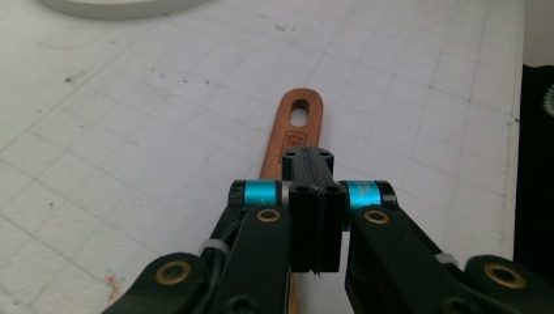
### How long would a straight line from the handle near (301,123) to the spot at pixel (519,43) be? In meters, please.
about 0.176 m

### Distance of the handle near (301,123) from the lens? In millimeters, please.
about 162 mm

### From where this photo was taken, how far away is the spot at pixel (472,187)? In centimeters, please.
about 14.1 cm

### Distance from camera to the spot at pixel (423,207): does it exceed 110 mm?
yes

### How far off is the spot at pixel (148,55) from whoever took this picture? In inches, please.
about 7.6 in

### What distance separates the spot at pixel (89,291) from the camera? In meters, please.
about 0.115 m

